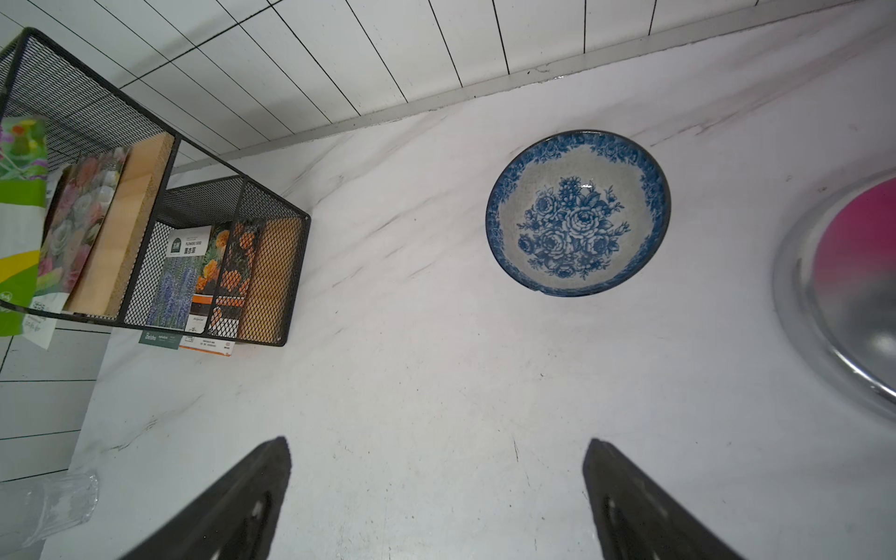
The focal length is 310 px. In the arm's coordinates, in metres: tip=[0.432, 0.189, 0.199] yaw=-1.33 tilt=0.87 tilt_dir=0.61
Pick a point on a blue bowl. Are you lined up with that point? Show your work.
Blue bowl: at (577, 213)
Going straight down, the gripper lands at: (529, 421)
Gap right in the image ≈ 0.054 m
Gap up in the image ≈ 0.154 m
Image right, in the arm's axes = (cos(yaw), sin(yaw)) = (cos(-1.33), sin(-1.33)) = (0.238, -0.971)
Image up, in the arm's axes = (-sin(yaw), cos(yaw)) = (0.971, 0.238)
Move = gap right × image right + gap up × image up = 0.054 × (0.238, -0.971) + 0.154 × (0.971, 0.238) = (0.162, -0.016) m
New position = tip + move = (0.432, 0.189) + (0.162, -0.016) = (0.594, 0.173) m
Length of the move = √(0.162² + (-0.016)²) = 0.163 m
Lined up (within 0.02 m)? 0.163 ≥ 0.02, so no
